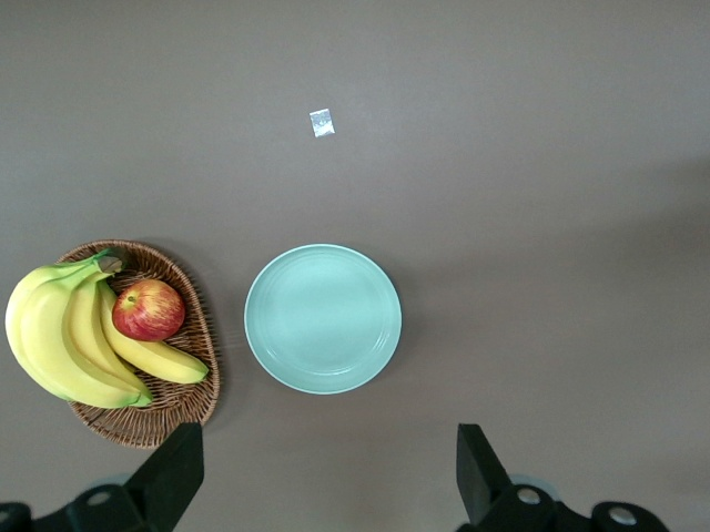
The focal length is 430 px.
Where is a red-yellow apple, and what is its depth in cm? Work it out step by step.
Pixel: (149, 309)
Edges: (148, 279), (148, 340)
Span in pixels = 340 - 279 = 61 px
Real span ≈ 7.1 cm
Distance from the camera = focal length * real span / span in pixels = 430 * 7.1 / 61 = 50.0 cm
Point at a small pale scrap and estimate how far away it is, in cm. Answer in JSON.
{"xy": [322, 121], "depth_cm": 51.9}
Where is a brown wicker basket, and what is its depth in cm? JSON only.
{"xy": [144, 427], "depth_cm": 56.9}
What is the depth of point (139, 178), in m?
0.531
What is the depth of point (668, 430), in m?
0.600
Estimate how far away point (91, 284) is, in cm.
48.2
